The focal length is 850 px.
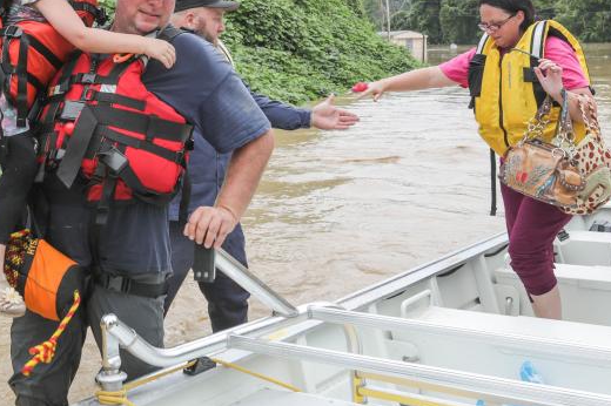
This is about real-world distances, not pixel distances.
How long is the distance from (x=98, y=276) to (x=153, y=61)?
628 millimetres

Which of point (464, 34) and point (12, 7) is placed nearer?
point (12, 7)

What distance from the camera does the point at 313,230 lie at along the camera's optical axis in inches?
315

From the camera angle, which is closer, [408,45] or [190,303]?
[190,303]

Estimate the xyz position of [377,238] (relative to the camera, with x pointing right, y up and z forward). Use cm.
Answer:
(66, -33, 774)

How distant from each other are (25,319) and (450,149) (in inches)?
435

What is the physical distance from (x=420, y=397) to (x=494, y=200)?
1.73 metres

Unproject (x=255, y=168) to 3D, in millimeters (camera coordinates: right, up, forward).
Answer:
(-144, 101, 2460)

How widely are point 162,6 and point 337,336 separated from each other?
141cm

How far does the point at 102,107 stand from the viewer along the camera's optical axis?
2.25 metres

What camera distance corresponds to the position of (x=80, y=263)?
2.38 meters

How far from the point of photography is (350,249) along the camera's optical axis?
735cm

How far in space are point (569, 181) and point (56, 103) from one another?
1909 mm

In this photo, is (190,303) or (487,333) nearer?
(487,333)

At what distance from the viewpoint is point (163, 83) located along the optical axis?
2.34 meters

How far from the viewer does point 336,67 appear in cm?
2148

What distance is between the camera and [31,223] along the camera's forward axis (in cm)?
244

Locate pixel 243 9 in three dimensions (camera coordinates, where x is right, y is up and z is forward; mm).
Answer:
(-1445, 4540, 19816)

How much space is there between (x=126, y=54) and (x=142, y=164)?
0.32 metres

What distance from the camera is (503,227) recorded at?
8110 millimetres

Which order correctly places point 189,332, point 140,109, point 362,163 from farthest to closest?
point 362,163
point 189,332
point 140,109

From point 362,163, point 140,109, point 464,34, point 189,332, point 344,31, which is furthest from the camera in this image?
point 464,34

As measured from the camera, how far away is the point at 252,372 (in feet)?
8.57
